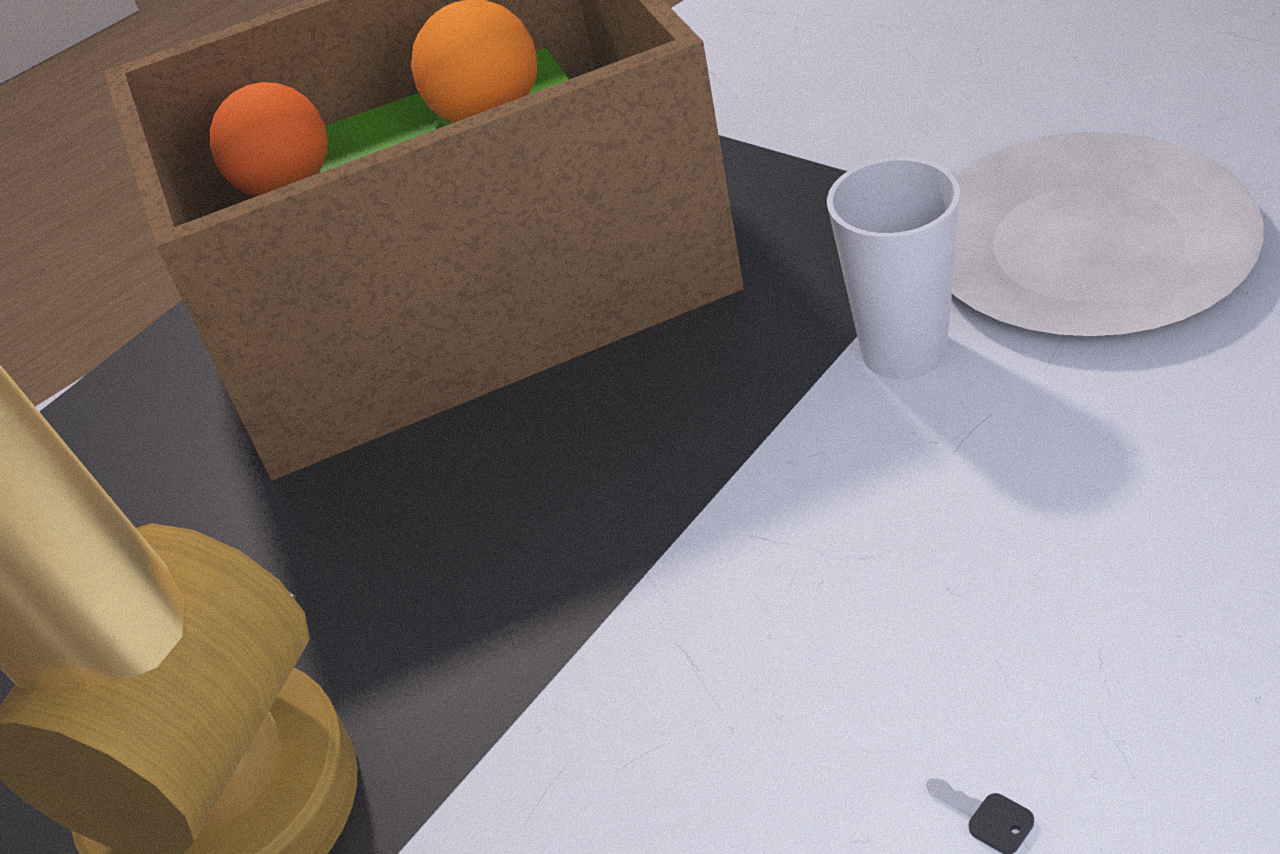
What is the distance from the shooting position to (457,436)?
0.879m

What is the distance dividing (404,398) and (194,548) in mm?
245

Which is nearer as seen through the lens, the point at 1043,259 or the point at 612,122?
the point at 612,122

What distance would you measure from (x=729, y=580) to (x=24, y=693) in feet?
1.086

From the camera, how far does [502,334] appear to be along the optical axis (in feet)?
2.885

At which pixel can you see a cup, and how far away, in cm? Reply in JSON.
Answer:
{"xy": [898, 264], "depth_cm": 78.3}

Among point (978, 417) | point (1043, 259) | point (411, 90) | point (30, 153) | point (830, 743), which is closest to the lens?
point (830, 743)

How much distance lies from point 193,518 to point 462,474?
15.6 cm

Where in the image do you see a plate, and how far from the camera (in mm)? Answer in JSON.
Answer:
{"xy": [1101, 233], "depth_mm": 902}

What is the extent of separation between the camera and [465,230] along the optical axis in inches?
32.56

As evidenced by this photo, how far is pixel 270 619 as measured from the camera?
65.8cm

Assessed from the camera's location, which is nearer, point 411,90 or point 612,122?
point 612,122

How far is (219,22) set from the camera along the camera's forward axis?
2.785m

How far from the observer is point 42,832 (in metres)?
0.732

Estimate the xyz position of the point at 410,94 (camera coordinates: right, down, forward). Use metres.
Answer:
(-0.146, -0.211, 0.977)

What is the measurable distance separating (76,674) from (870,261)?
42.6 cm

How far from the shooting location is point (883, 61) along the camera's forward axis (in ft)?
3.544

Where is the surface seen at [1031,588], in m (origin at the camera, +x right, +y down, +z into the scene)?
(0.187, 0.077, 0.734)

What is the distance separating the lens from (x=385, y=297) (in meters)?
0.833
